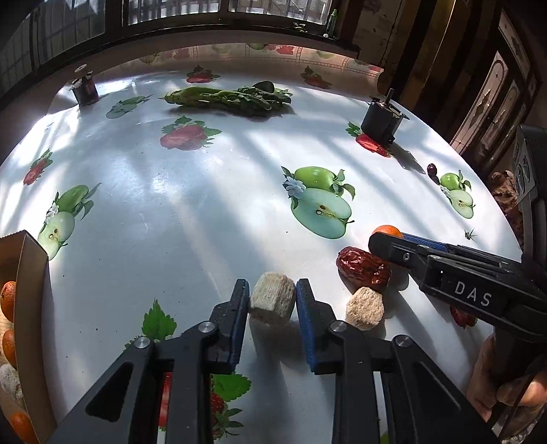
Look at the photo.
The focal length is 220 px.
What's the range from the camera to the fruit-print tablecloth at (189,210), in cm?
About 17 centimeters.
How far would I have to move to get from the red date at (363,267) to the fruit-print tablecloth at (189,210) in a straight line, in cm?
I'd say 14 centimeters.
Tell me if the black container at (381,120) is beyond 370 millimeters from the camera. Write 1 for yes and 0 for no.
0
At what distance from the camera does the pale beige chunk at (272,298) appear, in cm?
It's 11 centimeters away.
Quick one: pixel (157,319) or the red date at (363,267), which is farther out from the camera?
The red date at (363,267) sits farther back.
